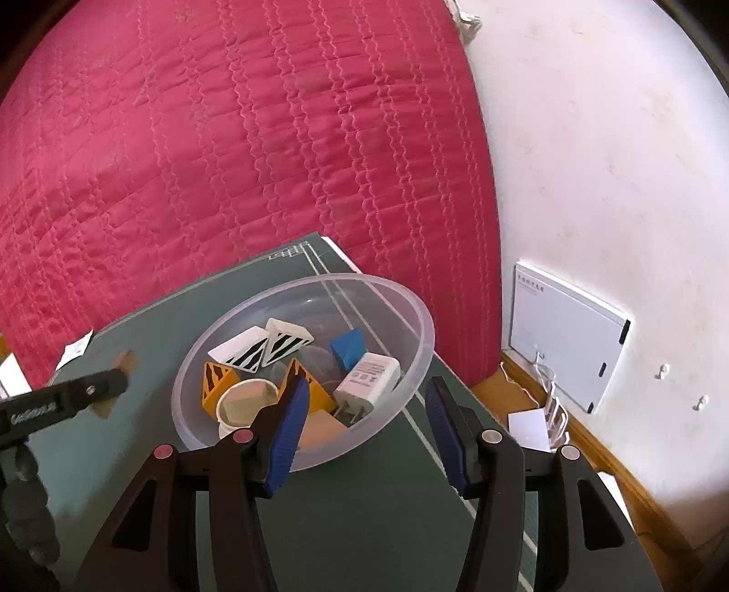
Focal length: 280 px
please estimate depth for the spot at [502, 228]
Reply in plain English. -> The estimated depth of the spot at [502, 228] from the camera is 0.743 m.
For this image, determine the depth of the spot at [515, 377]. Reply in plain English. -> The spot at [515, 377] has a depth from the camera of 0.920 m.
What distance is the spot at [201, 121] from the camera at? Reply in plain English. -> By my estimate, the spot at [201, 121] is 0.408 m from the camera.
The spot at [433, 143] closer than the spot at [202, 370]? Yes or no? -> No.
